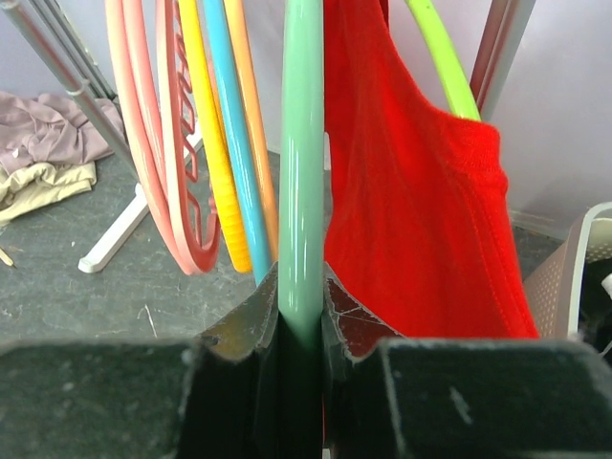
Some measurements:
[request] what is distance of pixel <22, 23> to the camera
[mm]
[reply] Approx. 408mm.
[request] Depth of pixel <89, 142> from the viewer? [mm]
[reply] Approx. 758mm.
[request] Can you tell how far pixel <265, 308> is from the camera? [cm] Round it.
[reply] Approx. 10cm.
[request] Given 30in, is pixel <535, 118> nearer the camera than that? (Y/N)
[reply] Y.
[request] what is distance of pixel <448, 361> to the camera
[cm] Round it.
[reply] Approx. 3cm.
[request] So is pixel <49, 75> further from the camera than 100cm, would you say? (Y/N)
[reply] N.
